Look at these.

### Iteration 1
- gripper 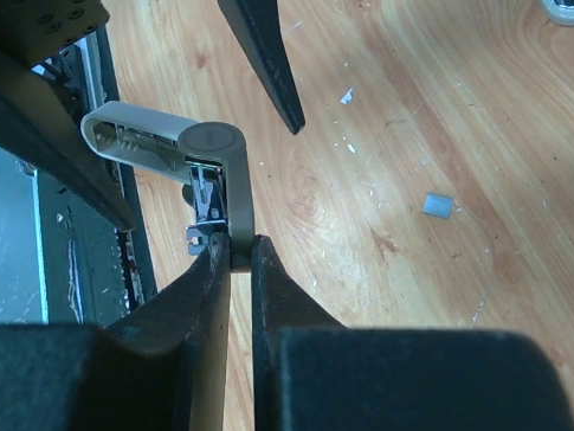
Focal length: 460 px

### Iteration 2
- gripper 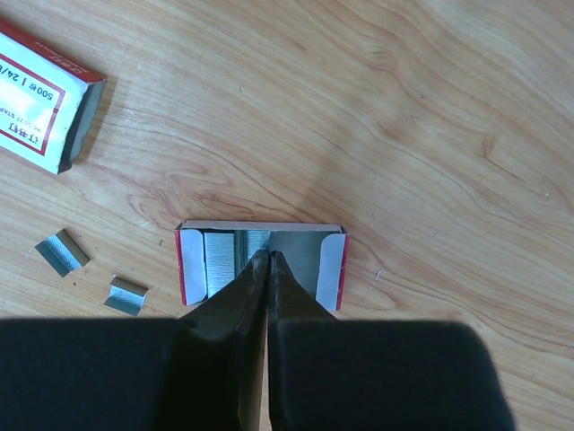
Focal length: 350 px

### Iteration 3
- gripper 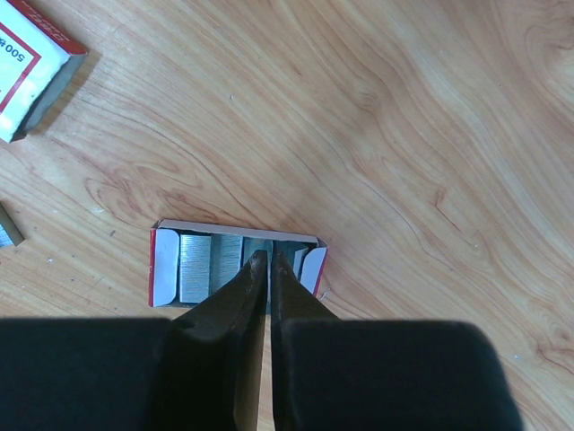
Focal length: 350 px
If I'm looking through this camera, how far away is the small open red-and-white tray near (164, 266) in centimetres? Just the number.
14.5

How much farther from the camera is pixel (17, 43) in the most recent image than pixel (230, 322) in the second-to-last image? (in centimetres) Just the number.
3.0

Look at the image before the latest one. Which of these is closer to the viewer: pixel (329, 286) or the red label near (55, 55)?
red label near (55, 55)

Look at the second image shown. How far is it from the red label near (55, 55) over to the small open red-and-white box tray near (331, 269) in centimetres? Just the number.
13.1

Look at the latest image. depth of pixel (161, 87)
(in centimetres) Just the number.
12.6

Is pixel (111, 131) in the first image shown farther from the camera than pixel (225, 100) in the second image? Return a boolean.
true

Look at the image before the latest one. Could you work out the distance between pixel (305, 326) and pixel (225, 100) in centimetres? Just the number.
11.5

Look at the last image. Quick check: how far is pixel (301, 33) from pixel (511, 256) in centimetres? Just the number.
14.4

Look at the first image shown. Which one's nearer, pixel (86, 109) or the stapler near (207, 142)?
stapler near (207, 142)

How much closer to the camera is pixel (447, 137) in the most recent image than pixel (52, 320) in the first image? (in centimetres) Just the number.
33.0

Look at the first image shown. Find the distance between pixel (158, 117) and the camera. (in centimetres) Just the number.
18.8

